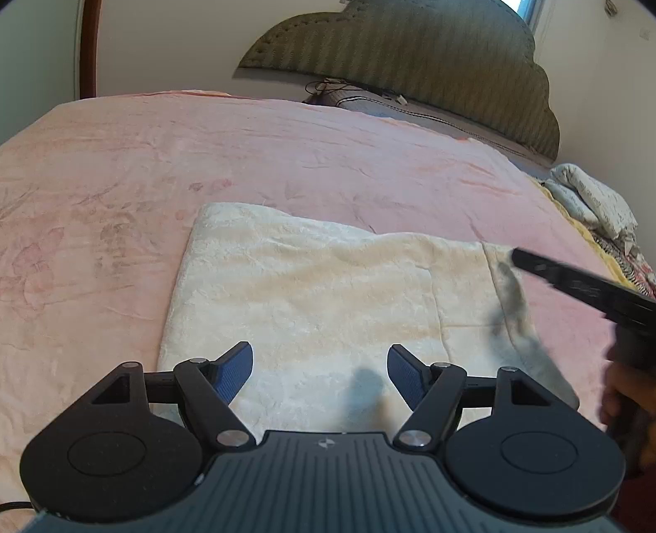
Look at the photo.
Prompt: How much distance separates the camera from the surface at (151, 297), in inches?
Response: 7.3 in.

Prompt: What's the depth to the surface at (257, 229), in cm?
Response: 23.9 cm.

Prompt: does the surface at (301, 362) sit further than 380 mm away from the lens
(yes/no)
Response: No.

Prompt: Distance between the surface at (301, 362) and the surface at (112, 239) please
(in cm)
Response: 18.6 cm.

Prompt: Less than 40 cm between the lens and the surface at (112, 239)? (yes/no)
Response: Yes.

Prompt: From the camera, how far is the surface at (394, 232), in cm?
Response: 32.5 cm.

